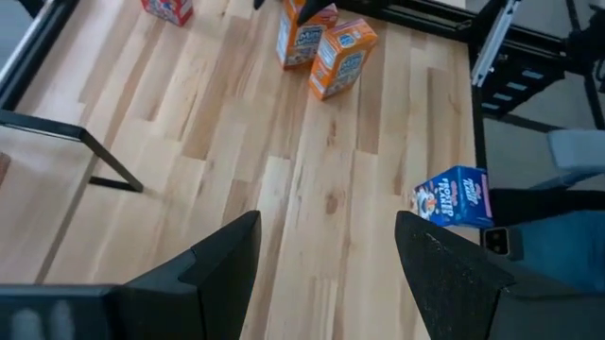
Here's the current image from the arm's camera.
To get the blue box seen at [452, 195] onto the orange box seen at [350, 41], is the required image direction down or up?
(1) down
(2) up
Answer: (2)
In this view, are the fingertips located to the left of the orange box seen at [350, 41]?
(1) No
(2) Yes
Answer: (2)
Is your hand currently to the left of the blue box seen at [452, 195]?
(1) No
(2) Yes
Answer: (2)
